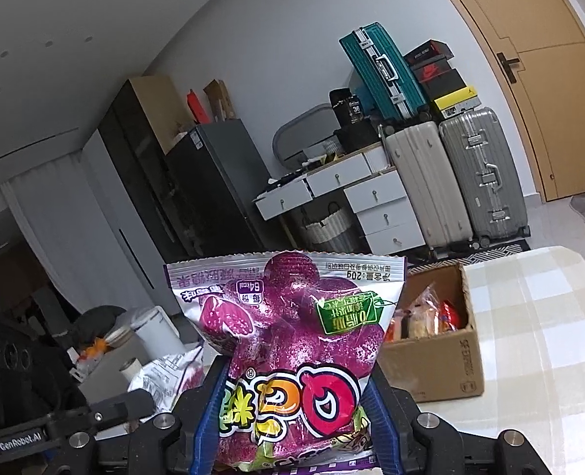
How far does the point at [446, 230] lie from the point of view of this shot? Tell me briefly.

The depth is 185.0 cm.

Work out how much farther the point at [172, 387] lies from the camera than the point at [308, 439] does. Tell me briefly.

Estimated 11.0 cm.

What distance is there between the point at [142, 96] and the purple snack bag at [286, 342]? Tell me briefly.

The distance is about 348.6 cm.

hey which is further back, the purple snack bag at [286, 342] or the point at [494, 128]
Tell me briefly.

My answer is the point at [494, 128].

